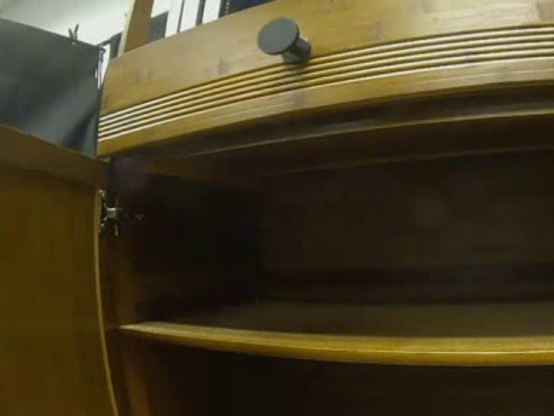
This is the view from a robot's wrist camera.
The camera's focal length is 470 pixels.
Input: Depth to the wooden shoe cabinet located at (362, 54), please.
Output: Approx. 0.364m
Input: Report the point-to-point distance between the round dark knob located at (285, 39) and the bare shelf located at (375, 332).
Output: Approx. 0.324m
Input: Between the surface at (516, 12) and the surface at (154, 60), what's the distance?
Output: Approx. 0.372m
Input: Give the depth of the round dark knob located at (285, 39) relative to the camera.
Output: Approx. 0.365m
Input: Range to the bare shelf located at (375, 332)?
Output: Approx. 0.430m
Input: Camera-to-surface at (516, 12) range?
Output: Approx. 0.302m
